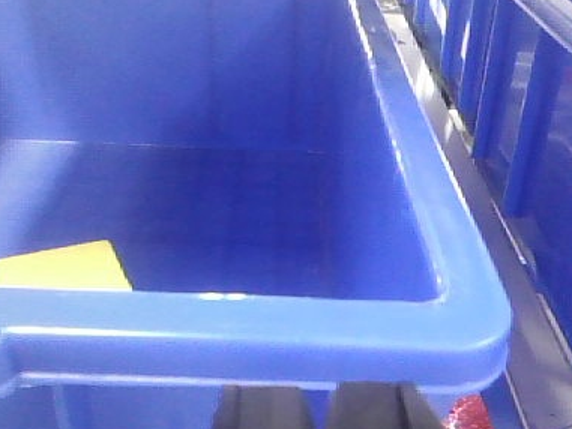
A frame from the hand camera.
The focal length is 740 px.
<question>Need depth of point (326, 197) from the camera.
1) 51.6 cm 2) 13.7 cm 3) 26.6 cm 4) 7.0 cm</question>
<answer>1)</answer>
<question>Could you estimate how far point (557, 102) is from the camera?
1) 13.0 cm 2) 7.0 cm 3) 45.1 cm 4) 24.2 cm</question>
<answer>3)</answer>
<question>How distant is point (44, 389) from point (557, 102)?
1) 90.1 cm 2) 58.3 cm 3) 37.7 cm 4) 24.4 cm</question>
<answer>3)</answer>
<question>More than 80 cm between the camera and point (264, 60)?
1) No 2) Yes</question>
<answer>1)</answer>
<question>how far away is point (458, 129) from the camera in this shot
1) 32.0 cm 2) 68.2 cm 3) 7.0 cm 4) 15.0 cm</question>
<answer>2)</answer>
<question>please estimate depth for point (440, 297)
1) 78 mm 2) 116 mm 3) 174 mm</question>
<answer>3)</answer>
